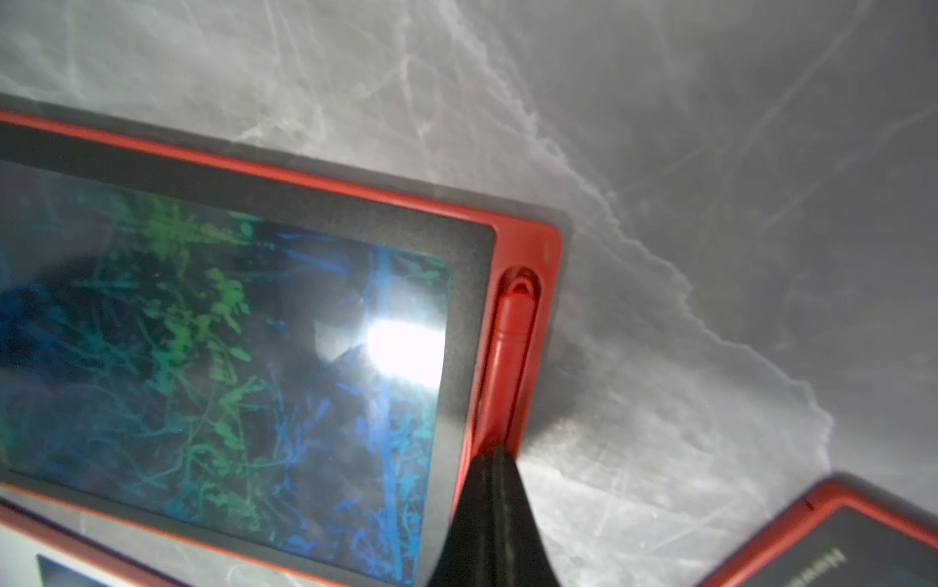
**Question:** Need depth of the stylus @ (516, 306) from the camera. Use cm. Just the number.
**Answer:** 7.7

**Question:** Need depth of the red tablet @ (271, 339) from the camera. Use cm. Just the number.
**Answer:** 9.3

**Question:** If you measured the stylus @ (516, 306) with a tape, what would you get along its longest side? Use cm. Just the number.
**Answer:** 4.6

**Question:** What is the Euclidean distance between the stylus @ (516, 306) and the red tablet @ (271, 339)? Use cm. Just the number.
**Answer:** 6.9

